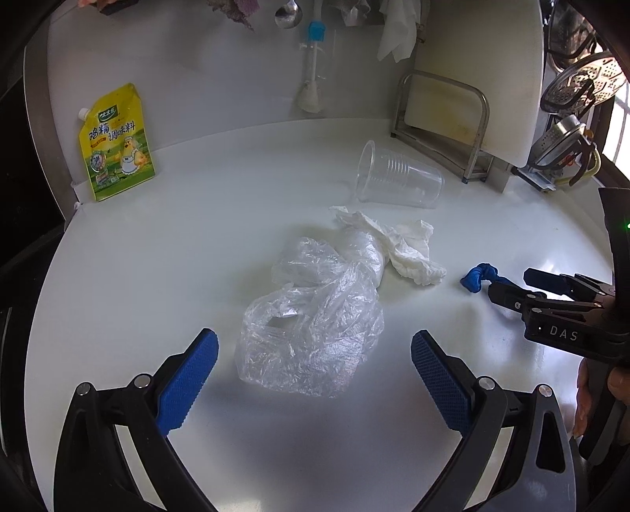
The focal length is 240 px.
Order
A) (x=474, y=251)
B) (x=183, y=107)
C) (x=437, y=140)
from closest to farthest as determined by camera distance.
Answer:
(x=474, y=251) < (x=183, y=107) < (x=437, y=140)

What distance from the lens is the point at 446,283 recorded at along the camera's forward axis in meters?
0.19

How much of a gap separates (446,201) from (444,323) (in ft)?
0.65

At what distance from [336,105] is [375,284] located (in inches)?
15.35

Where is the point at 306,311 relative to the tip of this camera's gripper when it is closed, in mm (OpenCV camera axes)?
(-5, -9, 0)

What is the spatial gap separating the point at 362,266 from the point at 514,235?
27.1 cm

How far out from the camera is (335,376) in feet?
0.38

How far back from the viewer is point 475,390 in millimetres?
62

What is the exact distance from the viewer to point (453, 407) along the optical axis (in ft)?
0.21

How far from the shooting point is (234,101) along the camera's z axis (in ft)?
1.05

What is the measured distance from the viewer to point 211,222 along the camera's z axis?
0.778 feet

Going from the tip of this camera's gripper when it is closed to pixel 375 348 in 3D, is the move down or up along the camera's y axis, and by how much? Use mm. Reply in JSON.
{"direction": "down", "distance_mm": 22}

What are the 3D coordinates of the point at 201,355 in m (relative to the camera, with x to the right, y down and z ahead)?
(-0.049, 0.039, 0.090)

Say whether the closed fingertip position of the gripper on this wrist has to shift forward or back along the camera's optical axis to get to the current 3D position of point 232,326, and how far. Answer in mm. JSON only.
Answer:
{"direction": "forward", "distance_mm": 28}

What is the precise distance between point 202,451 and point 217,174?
330 millimetres

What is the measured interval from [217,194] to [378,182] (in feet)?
0.63

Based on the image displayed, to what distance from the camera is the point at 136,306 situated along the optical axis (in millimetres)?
161

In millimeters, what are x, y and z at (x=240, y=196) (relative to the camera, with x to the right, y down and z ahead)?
(-88, -79, 270)

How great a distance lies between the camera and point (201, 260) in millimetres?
199

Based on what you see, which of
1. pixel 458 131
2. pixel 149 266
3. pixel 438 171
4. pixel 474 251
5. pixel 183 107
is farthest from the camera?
pixel 458 131

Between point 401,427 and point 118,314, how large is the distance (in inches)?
9.11

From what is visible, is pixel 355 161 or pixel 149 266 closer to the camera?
pixel 149 266

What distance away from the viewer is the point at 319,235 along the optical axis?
22.7 cm

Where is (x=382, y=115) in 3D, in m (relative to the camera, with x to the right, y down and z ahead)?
(0.146, -0.319, 0.439)

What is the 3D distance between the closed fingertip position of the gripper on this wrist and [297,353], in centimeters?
2.0

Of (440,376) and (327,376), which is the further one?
(327,376)
